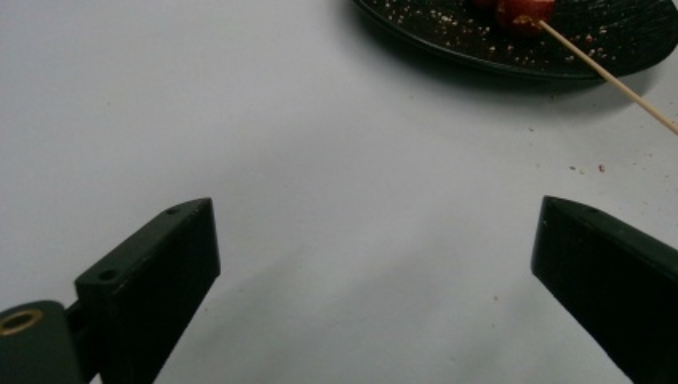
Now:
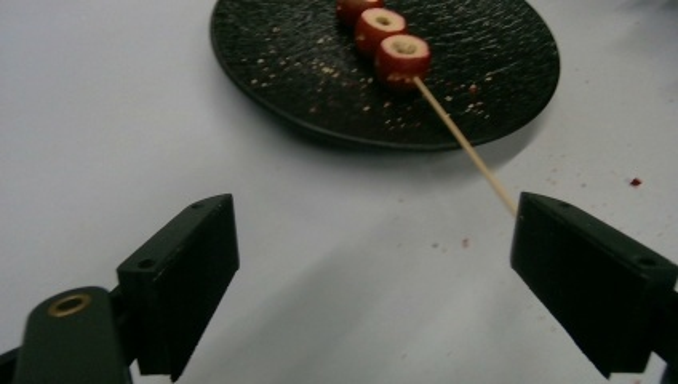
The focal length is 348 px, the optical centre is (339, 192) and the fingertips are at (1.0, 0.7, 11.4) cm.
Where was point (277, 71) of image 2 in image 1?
[402, 14]
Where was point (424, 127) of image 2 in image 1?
[553, 64]
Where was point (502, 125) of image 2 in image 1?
[634, 63]
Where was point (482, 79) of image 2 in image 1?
[596, 31]
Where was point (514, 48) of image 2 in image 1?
[624, 6]
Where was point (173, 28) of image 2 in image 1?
out of view
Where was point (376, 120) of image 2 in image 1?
[504, 56]
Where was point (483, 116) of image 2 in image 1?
[610, 57]
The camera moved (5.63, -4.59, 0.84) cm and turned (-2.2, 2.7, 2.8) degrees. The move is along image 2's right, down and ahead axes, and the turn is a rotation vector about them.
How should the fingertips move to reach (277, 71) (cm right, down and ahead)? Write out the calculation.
Match in image 1: (402, 14)
Lens distortion: small
With the camera's turn undone = (402, 14) rotated by (2.2, -2.7, -2.8) degrees = (377, -4)
Shift in x = 377 - 277 = 100 px
Pixels from centre = 377 - 339 = 38 px
Depth = (focal length × move right - pixels from centre × move ahead) / shift = (348 × 5.63 - 38 × 0.84) / 100 = (1959.24 - 31.92) / 100 = 1927.32 / 100 = 19.3 cm
Right of the camera = (x - centre x) × depth / focal length = (277 - 339) × 19.3 / 348 = -3.4 cm
Down from the camera = (y - centre y) × depth / focal length = (71 - 192) × 19.3 / 348 = -6.7 cm
From the fingertips = (right, down, depth) - fingertips = (-3.4, -6.7, 19.3) - (1.0, 0.7, 11.4) = (-4.4, -7.4, 7.9) cm
Would the fingertips close on that exact spot? no
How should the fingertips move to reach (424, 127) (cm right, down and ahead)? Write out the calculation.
Match in image 1: (553, 64)
Lens distortion: small
With the camera's turn undone = (553, 64) rotated by (2.2, -2.7, -2.8) degrees = (527, 42)
Shift in x = 527 - 424 = 103 px
Pixels from centre = 527 - 339 = 188 px
Depth = (focal length × move right - pixels from centre × move ahead) / shift = (348 × 5.63 - 188 × 0.84) / 103 = (1959.24 - 157.92) / 103 = 1801.32 / 103 = 17.5 cm
Right of the camera = (x - centre x) × depth / focal length = (424 - 339) × 17.5 / 348 = 4.3 cm
Down from the camera = (y - centre y) × depth / focal length = (127 - 192) × 17.5 / 348 = -3.3 cm
From the fingertips = (right, down, depth) - fingertips = (4.3, -3.3, 17.5) - (1.0, 0.7, 11.4) = (3.3, -4.0, 6.1) cm
Would the fingertips close on that exact spot? no
